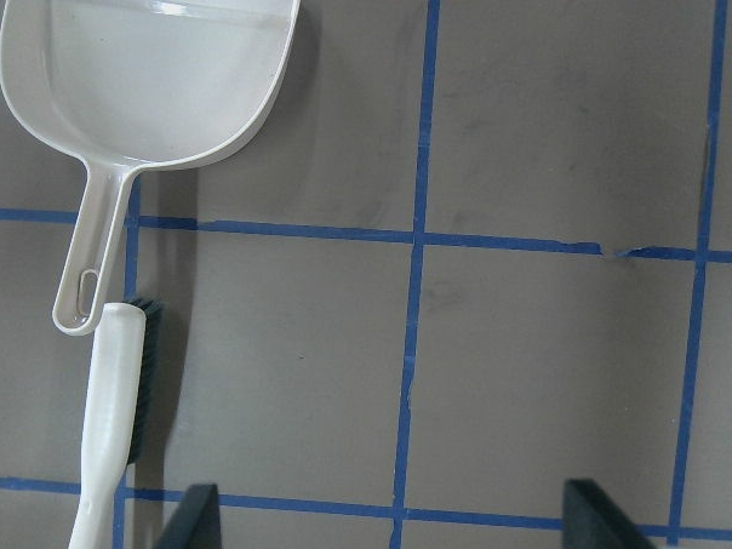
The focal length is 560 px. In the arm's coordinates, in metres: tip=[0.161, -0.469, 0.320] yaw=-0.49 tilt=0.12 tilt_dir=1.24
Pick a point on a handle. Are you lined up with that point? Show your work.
Handle: pixel (90, 263)
Spot straight below the gripper: (372, 366)
Error right in the picture ≈ -0.206 m
Error up in the picture ≈ 0.087 m
Picture right, in the arm's axes = (cos(yaw), sin(yaw)) = (cos(-0.49), sin(-0.49)) = (0.882, -0.471)
Picture up, in the arm's axes = (-sin(yaw), cos(yaw)) = (0.471, 0.882)
Move = error right × picture right + error up × picture up = -0.206 × (0.882, -0.471) + 0.087 × (0.471, 0.882) = (-0.141, 0.174) m
New position = tip + move = (0.161, -0.469) + (-0.141, 0.174) = (0.020, -0.295) m
Distance to move = √((-0.141)² + 0.174²) = 0.224 m
Lined up (within 0.02 m)? 0.224 ≥ 0.02, so no
